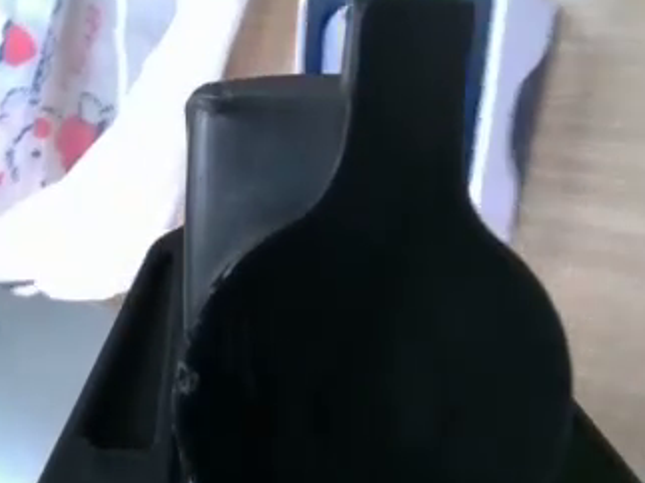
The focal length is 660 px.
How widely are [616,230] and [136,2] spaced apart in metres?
0.327

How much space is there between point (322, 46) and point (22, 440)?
1801mm

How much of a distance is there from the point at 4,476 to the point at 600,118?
1.978 m

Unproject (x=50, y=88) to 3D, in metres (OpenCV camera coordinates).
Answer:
(-0.197, -0.112, 0.457)

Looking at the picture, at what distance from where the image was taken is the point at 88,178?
353 mm

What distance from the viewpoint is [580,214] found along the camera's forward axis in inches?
11.84

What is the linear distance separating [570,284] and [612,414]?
0.193 feet

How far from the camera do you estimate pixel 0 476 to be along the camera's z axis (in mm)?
1795

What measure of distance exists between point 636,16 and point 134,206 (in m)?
0.257

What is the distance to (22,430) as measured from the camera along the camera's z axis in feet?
5.704

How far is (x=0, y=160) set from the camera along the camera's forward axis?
17.13 inches

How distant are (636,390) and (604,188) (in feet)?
0.285

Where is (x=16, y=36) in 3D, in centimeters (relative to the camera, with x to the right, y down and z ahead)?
(-21.0, -14.1, 43.1)

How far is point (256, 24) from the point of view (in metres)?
0.390

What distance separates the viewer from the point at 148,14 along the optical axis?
42.7cm

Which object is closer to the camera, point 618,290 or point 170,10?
point 618,290

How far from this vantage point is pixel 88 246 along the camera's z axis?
1.189 ft

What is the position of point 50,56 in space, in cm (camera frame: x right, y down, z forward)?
(-19.3, -13.2, 44.9)

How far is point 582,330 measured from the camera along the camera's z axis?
0.301 metres
